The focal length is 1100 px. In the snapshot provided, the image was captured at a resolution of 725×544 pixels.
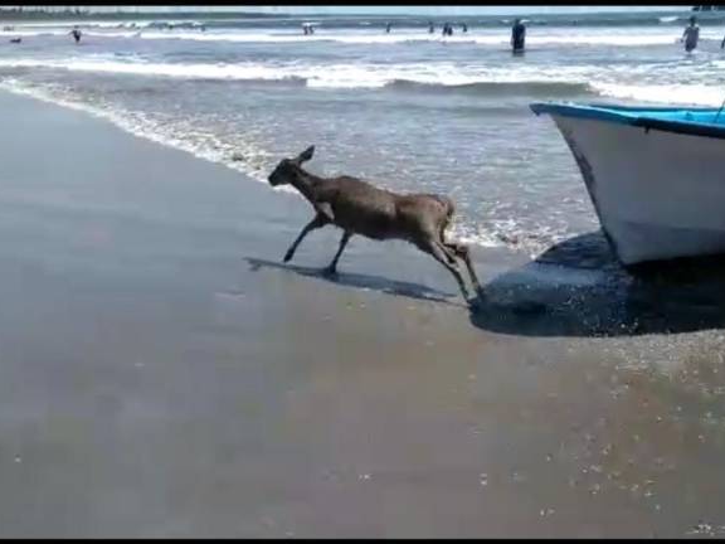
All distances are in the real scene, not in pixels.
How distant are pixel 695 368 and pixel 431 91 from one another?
16.6 metres

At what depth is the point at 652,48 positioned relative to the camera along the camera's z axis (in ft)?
132

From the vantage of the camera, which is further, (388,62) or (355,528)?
(388,62)

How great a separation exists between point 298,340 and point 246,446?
1660 mm

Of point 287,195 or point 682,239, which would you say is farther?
point 287,195

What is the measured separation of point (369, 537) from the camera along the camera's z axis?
13.3 ft

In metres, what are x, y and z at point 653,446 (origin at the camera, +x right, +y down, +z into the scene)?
(1.32, 0.79, 5.03)

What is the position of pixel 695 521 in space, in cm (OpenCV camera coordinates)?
(128, 96, 429)

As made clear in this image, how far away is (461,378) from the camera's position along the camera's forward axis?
5.88 meters

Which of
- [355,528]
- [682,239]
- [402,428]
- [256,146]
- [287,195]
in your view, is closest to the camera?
[355,528]

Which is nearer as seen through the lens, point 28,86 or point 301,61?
point 28,86

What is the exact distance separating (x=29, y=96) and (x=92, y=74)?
7874 millimetres

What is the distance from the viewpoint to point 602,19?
7837 centimetres

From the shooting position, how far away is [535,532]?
4161mm

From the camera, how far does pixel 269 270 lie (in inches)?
313

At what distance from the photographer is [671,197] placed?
794 cm

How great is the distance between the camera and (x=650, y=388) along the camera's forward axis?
5843 mm

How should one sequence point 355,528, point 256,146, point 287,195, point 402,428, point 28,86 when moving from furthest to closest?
point 28,86
point 256,146
point 287,195
point 402,428
point 355,528

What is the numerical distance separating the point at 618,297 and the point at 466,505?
3647 mm

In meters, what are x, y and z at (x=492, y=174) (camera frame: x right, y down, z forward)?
(1.35, -1.01, 11.43)

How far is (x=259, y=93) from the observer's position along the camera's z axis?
21427 mm

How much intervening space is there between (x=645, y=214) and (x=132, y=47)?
41622 millimetres

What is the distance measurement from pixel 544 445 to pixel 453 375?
1019mm
